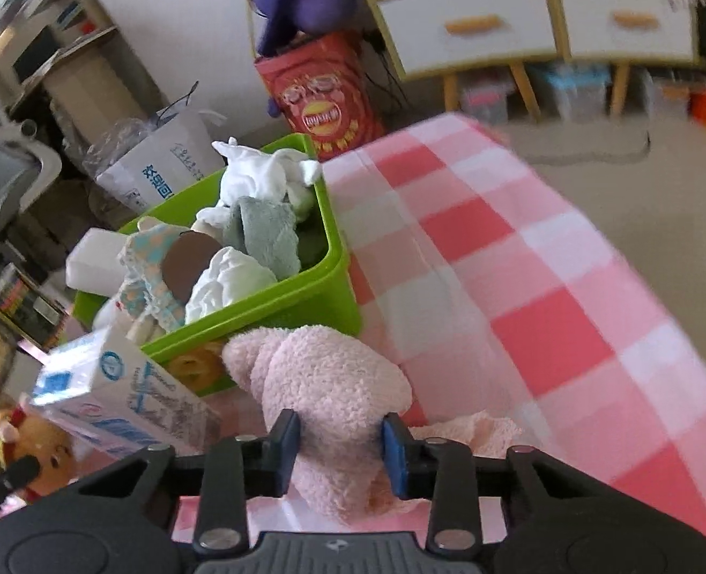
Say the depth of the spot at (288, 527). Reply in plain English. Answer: The distance from the camera to the spot at (288, 527) is 17.5 centimeters.
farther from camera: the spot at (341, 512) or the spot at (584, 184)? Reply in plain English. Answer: Between the spot at (341, 512) and the spot at (584, 184), the object deeper in the scene is the spot at (584, 184).
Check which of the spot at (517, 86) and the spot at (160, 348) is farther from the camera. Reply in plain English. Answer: Looking at the spot at (517, 86) and the spot at (160, 348), the one further back is the spot at (517, 86).
